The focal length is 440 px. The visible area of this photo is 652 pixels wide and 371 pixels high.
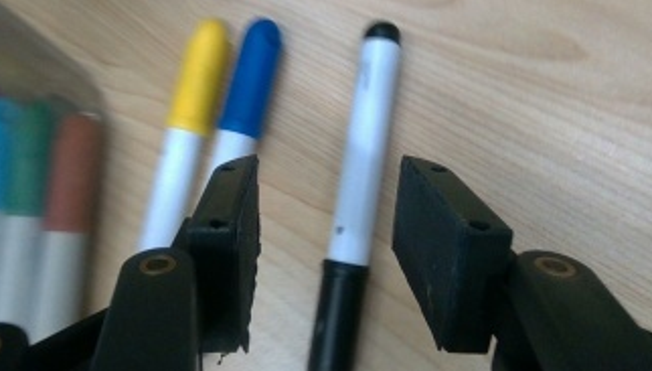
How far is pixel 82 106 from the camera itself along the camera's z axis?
0.608ft

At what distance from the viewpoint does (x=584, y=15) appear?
169 millimetres

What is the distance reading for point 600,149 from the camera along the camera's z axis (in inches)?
6.41

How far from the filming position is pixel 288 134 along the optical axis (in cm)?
17.5

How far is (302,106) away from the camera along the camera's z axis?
17.6 cm

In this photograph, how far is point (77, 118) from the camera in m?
0.169

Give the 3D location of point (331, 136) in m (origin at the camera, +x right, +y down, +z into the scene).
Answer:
(0.002, -0.019, 0.173)

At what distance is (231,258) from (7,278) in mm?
139

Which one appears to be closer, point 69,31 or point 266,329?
point 266,329

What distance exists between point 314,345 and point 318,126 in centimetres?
8.1

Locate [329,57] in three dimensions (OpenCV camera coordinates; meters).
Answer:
(0.001, -0.052, 0.177)

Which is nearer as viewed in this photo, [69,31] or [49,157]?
[49,157]

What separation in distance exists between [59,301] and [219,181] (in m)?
0.115

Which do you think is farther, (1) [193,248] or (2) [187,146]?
(2) [187,146]

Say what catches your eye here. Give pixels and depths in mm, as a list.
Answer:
- black-capped marker [357,205]: 156 mm

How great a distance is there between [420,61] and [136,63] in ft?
0.396

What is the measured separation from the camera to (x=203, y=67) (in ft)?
0.545

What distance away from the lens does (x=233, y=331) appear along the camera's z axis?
0.257ft
